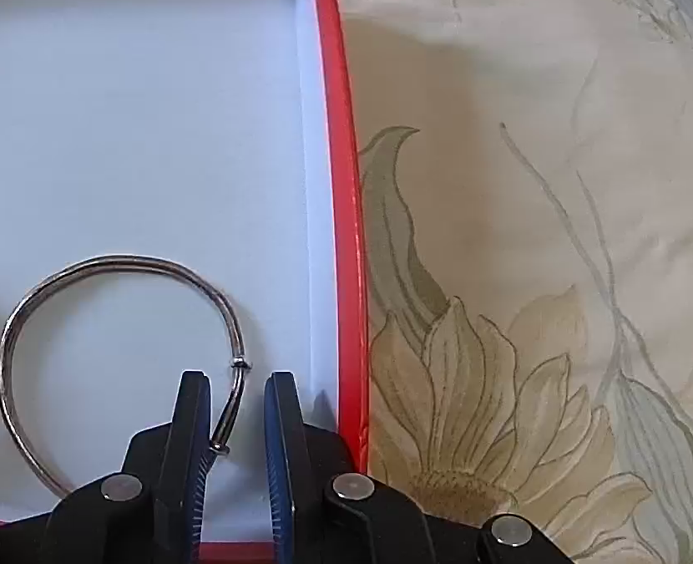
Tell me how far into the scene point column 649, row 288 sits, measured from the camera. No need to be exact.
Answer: 16 centimetres
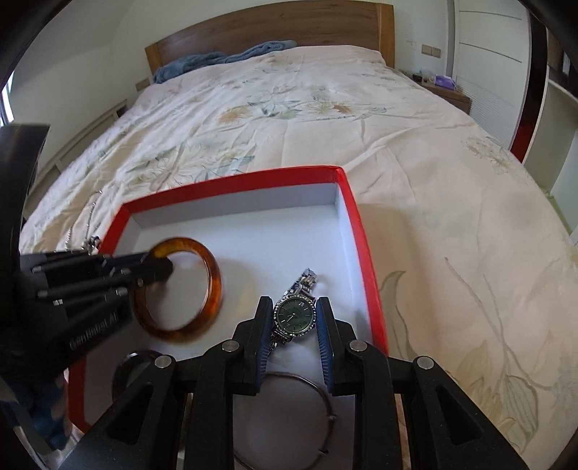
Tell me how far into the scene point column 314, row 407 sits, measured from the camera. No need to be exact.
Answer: 10 centimetres
